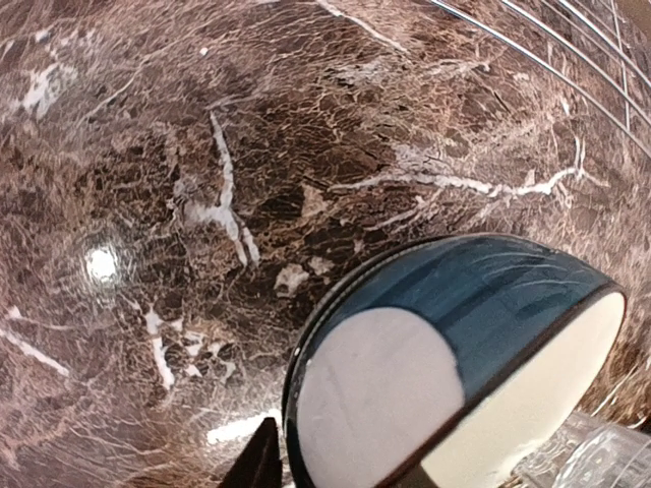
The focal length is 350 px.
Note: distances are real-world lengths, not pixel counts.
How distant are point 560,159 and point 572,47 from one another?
0.348 ft

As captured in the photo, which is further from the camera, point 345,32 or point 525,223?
point 525,223

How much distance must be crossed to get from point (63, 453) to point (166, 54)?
0.713 ft

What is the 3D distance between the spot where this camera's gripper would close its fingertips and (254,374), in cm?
7.0

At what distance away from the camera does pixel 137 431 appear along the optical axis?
0.143m

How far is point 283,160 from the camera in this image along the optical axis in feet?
0.501

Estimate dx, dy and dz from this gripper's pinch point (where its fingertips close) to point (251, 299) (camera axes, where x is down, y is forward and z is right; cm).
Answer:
(-3.0, 6.1, -3.1)

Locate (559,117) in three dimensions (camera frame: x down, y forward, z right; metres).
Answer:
(-0.089, 0.190, 0.168)

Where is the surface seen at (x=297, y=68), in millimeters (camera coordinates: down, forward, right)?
(-84, 151, -9)

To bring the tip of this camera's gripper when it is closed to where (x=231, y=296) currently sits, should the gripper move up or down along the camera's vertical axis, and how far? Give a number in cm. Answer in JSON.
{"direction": "up", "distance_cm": 3.1}

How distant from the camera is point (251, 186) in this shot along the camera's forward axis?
0.493 feet

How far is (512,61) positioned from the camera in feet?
0.588

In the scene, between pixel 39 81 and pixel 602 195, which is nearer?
pixel 39 81

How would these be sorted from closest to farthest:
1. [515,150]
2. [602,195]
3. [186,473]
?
[186,473] < [515,150] < [602,195]

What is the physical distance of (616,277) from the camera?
0.700 feet

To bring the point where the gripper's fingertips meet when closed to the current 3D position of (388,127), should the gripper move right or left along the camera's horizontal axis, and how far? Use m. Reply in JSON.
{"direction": "right", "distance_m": 0.033}

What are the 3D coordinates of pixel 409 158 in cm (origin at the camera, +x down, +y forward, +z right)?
(-4.3, 16.6, 4.6)

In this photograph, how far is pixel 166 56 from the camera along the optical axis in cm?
13.8

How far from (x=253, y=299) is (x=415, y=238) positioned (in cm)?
8.3

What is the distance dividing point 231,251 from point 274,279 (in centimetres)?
2.3

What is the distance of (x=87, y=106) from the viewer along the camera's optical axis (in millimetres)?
131

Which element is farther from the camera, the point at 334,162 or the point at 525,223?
the point at 525,223

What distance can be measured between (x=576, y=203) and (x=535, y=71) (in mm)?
95

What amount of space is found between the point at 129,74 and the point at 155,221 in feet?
0.236

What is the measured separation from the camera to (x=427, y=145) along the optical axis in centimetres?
16.8

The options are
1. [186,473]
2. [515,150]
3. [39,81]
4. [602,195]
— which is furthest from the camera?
[602,195]

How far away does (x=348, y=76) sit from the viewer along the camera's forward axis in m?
0.157
